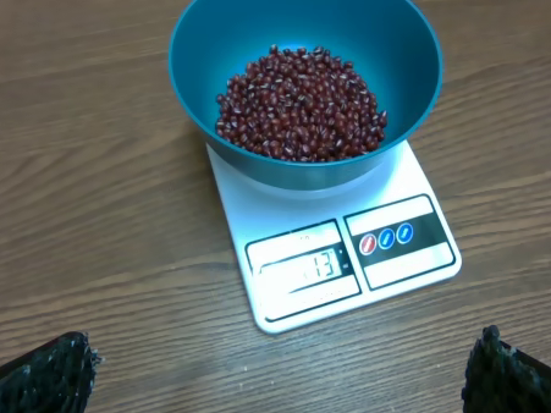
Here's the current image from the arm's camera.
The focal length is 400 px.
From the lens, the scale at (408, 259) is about two hundred seventy-eight millimetres away.
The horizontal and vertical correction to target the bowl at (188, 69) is sixty-three millimetres to the left and forty-five millimetres up.
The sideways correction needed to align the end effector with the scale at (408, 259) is eighty-five millimetres to the right.
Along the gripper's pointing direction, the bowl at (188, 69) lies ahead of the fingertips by one hundred ninety-eight millimetres.
